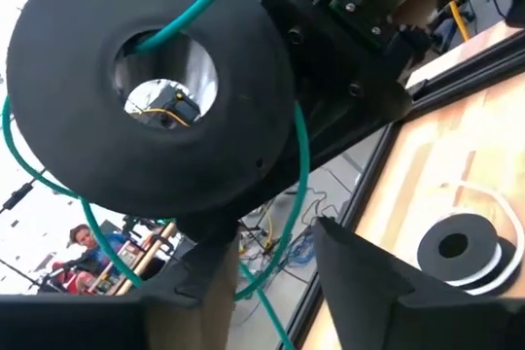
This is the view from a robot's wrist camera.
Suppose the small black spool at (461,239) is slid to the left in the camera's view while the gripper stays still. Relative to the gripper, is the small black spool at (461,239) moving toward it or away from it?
Toward it.
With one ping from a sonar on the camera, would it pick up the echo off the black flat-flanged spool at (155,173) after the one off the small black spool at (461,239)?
No.
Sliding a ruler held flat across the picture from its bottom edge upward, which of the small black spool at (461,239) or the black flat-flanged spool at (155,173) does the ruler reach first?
The small black spool.
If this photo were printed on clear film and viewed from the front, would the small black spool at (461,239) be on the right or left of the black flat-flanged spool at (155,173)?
Right.
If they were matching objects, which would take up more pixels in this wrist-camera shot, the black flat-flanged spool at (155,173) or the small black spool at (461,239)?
The black flat-flanged spool.
